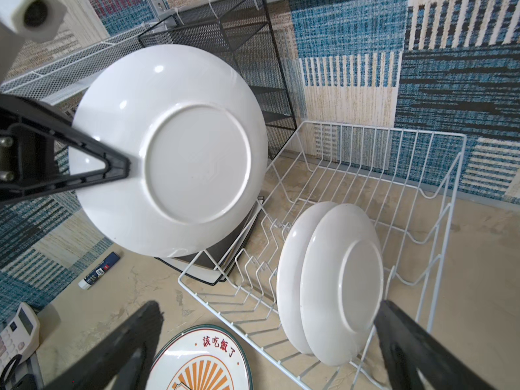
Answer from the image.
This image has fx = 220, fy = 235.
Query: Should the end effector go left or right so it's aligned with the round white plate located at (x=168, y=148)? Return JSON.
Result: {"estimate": "left"}
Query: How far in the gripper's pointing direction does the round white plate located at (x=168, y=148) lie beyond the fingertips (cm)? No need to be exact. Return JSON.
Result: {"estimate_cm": 12}
